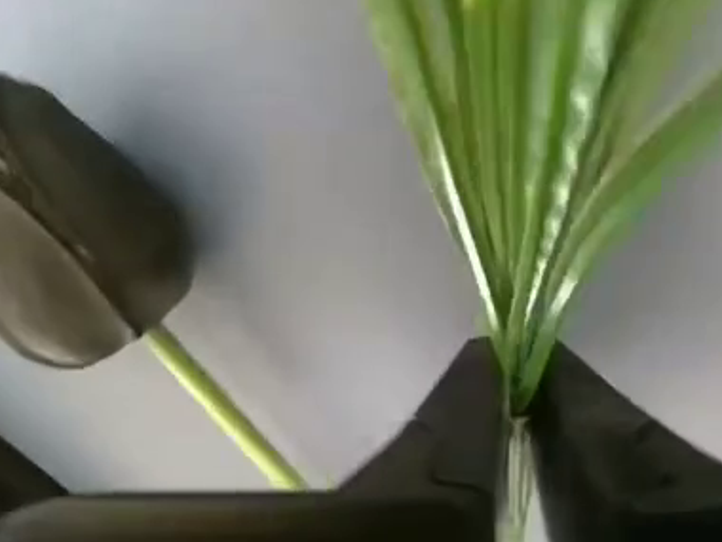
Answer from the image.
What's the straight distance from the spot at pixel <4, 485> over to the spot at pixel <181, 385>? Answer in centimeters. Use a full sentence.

The distance from the spot at pixel <4, 485> to the spot at pixel <181, 385> is 7.1cm.

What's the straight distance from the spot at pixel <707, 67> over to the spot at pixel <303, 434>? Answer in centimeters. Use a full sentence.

The distance from the spot at pixel <707, 67> to the spot at pixel <303, 434> is 10.6cm.

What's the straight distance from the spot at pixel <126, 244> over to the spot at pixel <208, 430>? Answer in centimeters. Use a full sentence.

The distance from the spot at pixel <126, 244> to the spot at pixel <208, 430> is 5.7cm.

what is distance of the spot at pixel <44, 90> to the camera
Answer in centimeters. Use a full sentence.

Relative to the camera, the spot at pixel <44, 90> sits at a depth of 11.3cm.

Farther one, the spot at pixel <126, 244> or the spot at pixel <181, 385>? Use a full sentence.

Comparing the spot at pixel <126, 244> with the spot at pixel <181, 385>, the object at greater depth is the spot at pixel <181, 385>.

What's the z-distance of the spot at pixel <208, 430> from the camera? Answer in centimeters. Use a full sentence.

The distance from the camera to the spot at pixel <208, 430> is 14.8cm.

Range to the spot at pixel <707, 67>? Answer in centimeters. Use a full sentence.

In camera coordinates, the spot at pixel <707, 67> has a depth of 7.6cm.

